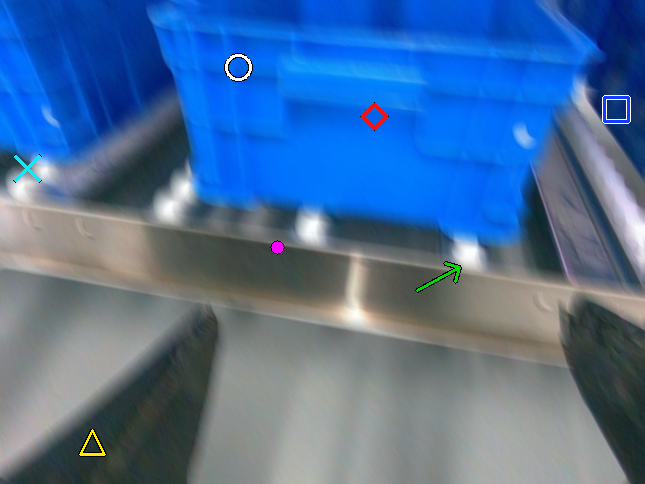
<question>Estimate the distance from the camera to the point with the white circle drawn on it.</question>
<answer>31.7 centimetres</answer>
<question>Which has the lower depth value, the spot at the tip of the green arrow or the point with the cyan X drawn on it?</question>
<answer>the spot at the tip of the green arrow</answer>
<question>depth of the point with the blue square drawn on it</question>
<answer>60.1 centimetres</answer>
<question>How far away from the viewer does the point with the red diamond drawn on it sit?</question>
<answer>31.6 centimetres</answer>
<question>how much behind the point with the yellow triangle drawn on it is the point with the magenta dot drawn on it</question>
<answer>31.8 centimetres</answer>
